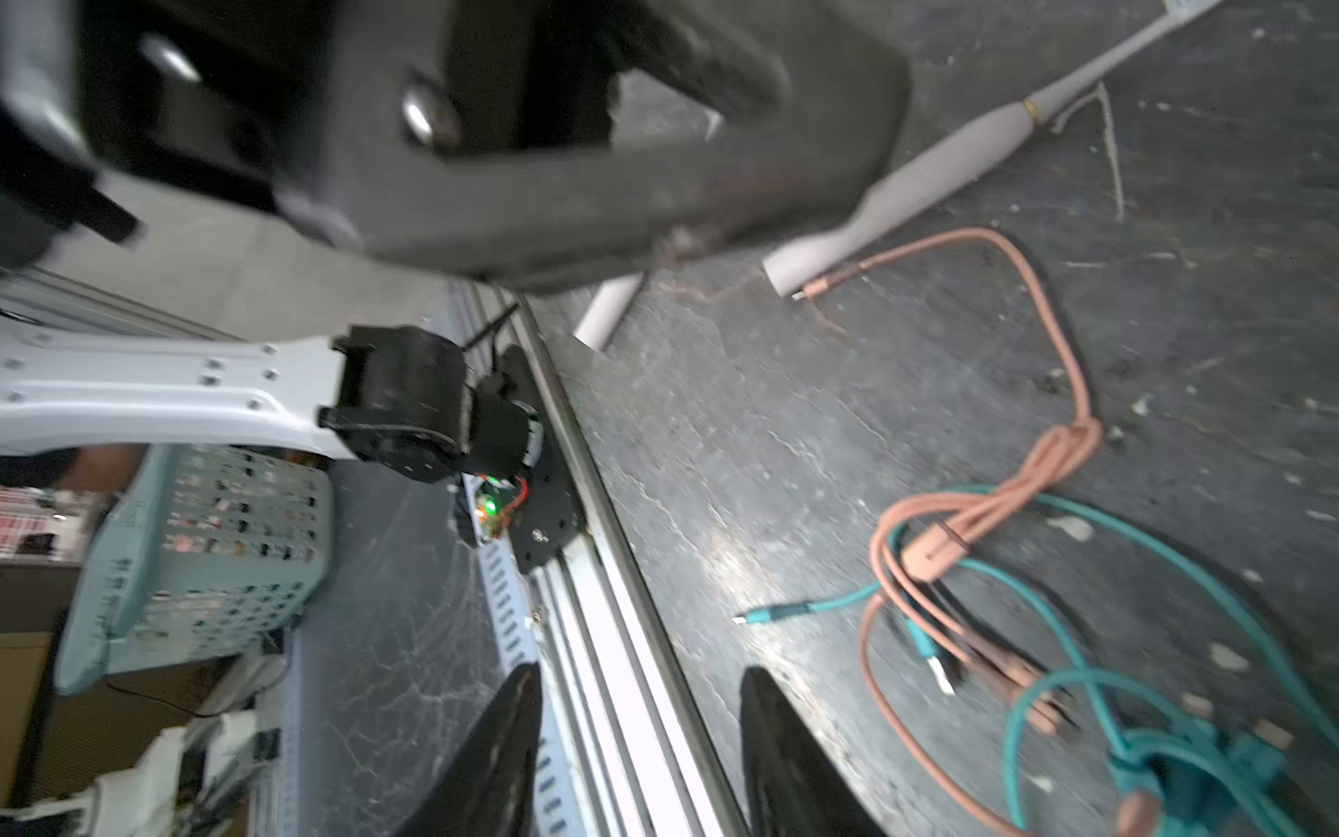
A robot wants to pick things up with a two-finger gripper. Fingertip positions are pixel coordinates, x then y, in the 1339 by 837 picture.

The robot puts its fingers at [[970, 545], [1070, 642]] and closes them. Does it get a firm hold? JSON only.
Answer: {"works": false, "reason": "slips"}

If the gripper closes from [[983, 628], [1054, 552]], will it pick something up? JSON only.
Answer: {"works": true}

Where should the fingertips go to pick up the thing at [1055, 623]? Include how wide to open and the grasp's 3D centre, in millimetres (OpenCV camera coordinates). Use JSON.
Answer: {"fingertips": [[997, 617], [1044, 566]], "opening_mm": 26, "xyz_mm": [153, 65, 190]}

